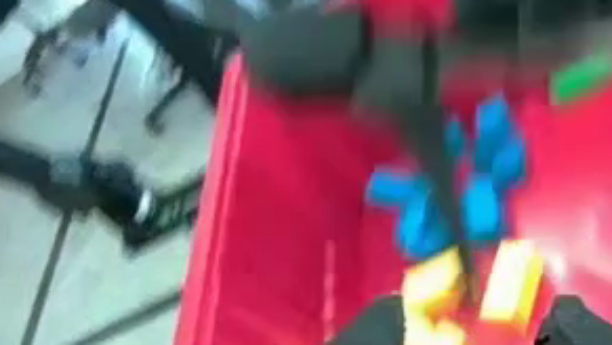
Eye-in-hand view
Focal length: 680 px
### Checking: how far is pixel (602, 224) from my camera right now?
About 54.2 centimeters

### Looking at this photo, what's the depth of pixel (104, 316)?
About 255.5 centimeters

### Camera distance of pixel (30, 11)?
About 427.4 centimeters

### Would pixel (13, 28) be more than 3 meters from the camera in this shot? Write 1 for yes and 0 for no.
1

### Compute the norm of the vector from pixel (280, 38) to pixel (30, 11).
About 442.6 centimeters

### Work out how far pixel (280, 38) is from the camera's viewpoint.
About 21.8 centimeters

